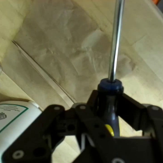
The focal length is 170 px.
### What's the z-distance of the yellow screwdriver located at (111,85) from the camera (millimeters)? No need to be exact. Reply in plain English.
The image puts the yellow screwdriver located at (111,85) at a depth of 154 millimetres.

### Tell me the distance between the camera and the spot at (11,82). (Unit: millimeters) No need to be exact. Reply in plain English.
The estimated depth of the spot at (11,82) from the camera is 332 millimetres.

### Please determine whether the spot at (119,139) is closer to the camera than the spot at (75,9).
yes

### Could you figure out which of the spot at (15,106) and the spot at (151,137) is farther away? Reply in plain English.
Between the spot at (15,106) and the spot at (151,137), the greater distance from the camera belongs to the spot at (15,106).

### distance camera the spot at (50,134)
(Unit: millimeters) No need to be exact. Reply in plain English.
The spot at (50,134) appears at a camera distance of 95 millimetres.

### If you measured straight from the spot at (151,137) to the spot at (15,106) with a ruler, what would you get (millimeters)? No need to be exact. Reply in plain English.
The estimated distance from the spot at (15,106) to the spot at (151,137) is 290 millimetres.

